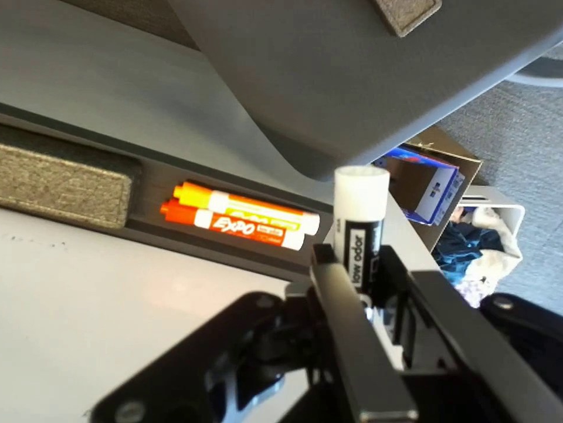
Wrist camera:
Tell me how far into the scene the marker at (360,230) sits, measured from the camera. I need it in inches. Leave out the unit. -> 5.8
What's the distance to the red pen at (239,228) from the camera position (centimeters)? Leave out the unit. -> 35.7
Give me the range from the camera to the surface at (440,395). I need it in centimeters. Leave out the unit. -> 8.8
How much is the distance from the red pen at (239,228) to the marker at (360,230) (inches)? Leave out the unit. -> 8.7
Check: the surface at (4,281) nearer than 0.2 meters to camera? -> No.
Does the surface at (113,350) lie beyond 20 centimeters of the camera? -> Yes.
